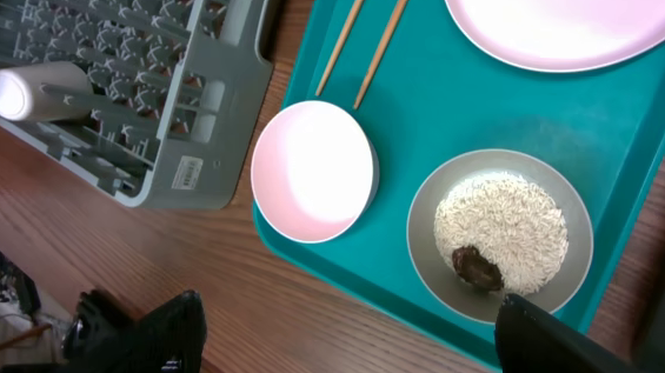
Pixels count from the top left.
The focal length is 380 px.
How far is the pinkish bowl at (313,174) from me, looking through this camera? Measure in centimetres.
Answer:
Approx. 36.3 cm
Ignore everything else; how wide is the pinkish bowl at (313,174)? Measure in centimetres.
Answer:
Approx. 11.6 cm
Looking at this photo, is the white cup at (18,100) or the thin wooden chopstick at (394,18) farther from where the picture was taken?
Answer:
The white cup
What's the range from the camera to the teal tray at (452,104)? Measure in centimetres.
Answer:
Approx. 31.9 cm
